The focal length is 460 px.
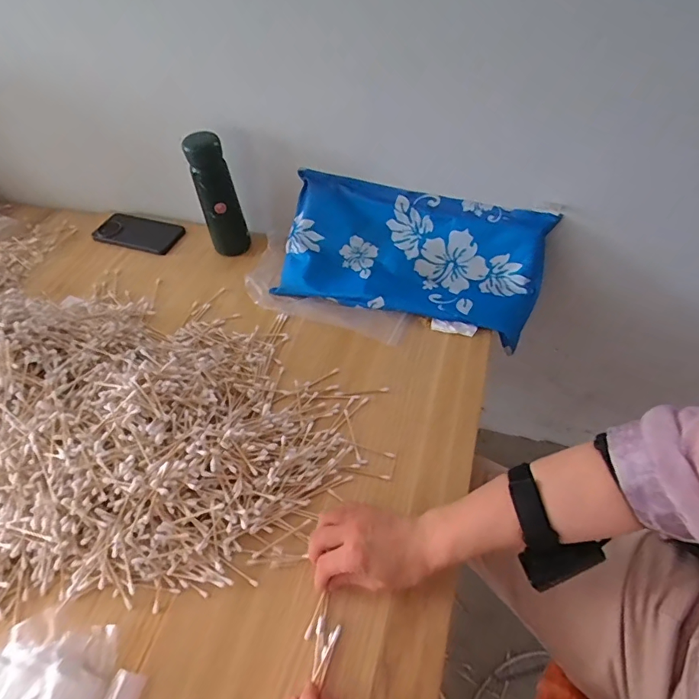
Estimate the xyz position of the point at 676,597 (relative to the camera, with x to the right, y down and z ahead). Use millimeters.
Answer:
(284, 215, 398)

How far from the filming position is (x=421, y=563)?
1.284 ft

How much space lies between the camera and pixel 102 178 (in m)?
0.787

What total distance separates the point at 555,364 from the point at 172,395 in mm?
581

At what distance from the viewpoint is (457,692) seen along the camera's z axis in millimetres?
742

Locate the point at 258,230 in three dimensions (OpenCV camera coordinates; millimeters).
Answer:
(-145, -189, 729)

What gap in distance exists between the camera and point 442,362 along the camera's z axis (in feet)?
1.899

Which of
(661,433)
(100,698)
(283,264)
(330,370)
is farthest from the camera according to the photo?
(283,264)

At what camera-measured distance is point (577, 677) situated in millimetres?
432

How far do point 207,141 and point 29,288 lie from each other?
37.4cm

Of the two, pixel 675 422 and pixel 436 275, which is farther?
pixel 436 275

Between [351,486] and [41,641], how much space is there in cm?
30.8

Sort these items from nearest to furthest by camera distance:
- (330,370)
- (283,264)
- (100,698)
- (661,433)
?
(661,433) → (100,698) → (330,370) → (283,264)

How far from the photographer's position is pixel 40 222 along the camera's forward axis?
2.686 feet

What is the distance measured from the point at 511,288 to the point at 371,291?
18.4 centimetres

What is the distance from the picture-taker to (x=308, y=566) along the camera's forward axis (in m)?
0.450

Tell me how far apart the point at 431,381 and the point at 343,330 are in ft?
0.449

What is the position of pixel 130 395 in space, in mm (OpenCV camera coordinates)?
(-235, 50, 491)

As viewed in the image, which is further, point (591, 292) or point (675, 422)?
point (591, 292)

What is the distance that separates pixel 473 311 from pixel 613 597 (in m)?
0.337

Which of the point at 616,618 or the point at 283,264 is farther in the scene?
the point at 283,264

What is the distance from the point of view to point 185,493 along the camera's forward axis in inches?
18.31

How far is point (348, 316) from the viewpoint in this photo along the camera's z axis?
2.061 ft
